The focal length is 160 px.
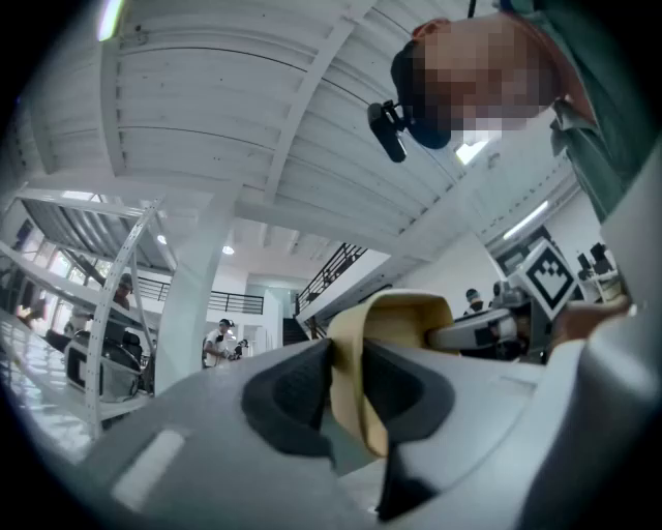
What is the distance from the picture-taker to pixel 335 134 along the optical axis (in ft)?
3.73

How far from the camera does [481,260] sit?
7.356 ft

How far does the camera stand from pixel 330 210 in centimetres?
188.2

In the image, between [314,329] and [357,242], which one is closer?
[357,242]

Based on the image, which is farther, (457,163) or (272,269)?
(272,269)

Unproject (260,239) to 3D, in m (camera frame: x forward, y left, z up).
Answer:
(6.269, 3.320, 1.016)

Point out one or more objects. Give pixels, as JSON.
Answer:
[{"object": "tan wall", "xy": [357, 399]}]

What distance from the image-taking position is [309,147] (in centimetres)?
121.2

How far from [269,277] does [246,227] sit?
2.52 meters

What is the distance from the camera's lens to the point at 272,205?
4.791 feet

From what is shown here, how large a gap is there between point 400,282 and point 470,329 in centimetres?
382.7

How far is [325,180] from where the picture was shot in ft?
5.01

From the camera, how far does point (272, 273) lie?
21.873ft

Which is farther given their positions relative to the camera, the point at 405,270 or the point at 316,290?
the point at 316,290

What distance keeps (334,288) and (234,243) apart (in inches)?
206.30

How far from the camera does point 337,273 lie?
436.4cm

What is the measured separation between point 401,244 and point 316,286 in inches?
158.32

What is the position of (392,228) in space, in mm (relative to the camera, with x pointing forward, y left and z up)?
(2318, -850, 543)
